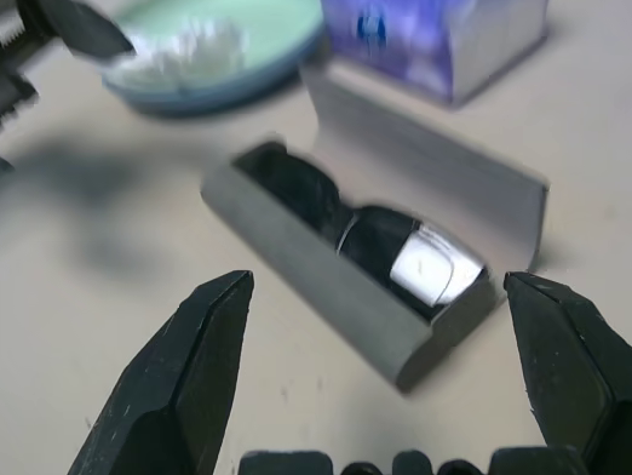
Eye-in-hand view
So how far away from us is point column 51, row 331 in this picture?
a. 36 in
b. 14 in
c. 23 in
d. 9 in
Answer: d
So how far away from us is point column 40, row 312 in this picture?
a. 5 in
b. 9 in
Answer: b
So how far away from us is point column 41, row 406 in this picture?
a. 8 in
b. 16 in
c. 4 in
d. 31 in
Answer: a
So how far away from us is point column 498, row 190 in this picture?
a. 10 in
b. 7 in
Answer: b
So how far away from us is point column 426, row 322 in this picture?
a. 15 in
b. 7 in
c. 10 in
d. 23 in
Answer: b
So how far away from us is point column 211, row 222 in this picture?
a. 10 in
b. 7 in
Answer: a
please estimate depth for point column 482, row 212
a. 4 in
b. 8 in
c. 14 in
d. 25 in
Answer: b
